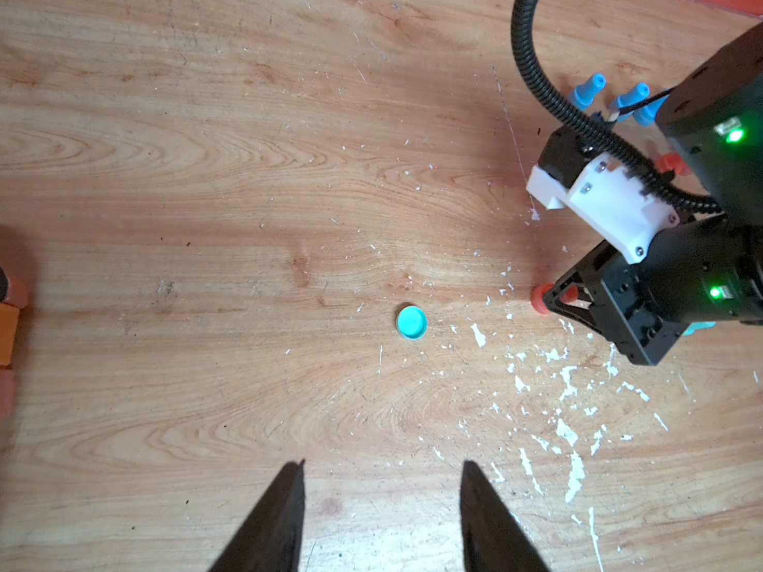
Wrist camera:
Operator: What distance along the pointing axis separates the jaws from the teal cap at (412, 322)?
1. 18.8 cm
2. 35.2 cm
3. 10.1 cm
4. 5.4 cm
Robot: 1. 18.8 cm
Operator: The teal cap at (412, 322) sideways from the fingers: how far?
1. right: 3.0 cm
2. left: 3.0 cm
Robot: 1. right: 3.0 cm
